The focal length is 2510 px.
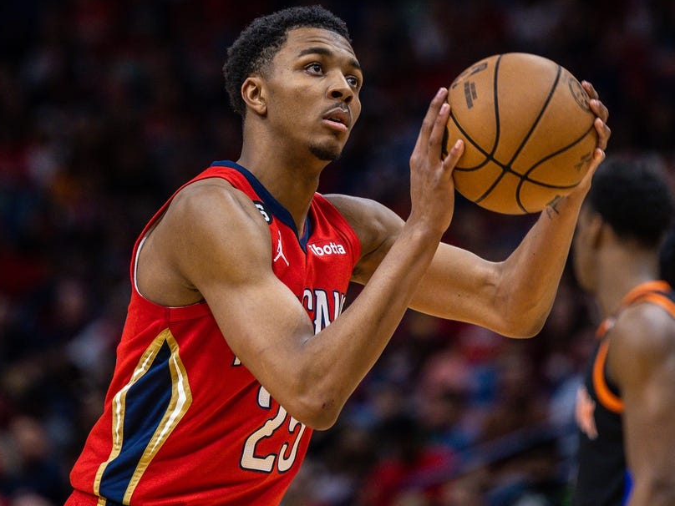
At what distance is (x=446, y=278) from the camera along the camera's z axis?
8490 millimetres

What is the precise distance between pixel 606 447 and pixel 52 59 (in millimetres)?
21115

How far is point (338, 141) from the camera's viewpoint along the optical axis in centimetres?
762

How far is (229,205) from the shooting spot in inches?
278

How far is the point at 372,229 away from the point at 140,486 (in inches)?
67.3

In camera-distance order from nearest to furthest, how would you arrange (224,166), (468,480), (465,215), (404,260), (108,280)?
(404,260) < (224,166) < (468,480) < (465,215) < (108,280)

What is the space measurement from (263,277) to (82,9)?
23318 mm

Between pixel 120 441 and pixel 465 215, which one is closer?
pixel 120 441

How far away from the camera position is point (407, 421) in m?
17.7

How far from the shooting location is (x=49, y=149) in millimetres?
27258

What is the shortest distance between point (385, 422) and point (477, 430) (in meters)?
0.81

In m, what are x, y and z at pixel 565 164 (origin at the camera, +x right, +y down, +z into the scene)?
(0.65, -0.25, 7.19)

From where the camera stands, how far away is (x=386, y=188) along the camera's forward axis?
72.6 feet

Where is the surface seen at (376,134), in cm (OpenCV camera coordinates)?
(37, -113, 2396)

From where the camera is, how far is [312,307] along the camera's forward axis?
7.58 metres

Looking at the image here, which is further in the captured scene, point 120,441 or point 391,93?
point 391,93

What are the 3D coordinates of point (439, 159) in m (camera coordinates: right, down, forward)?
(0.28, -0.25, 6.82)

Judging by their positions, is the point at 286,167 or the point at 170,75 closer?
the point at 286,167

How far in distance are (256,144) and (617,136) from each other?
40.2 ft

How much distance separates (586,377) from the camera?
9.00m

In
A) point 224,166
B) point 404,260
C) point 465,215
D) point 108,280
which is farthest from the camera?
point 108,280

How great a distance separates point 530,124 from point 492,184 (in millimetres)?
203

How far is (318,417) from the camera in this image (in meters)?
6.43
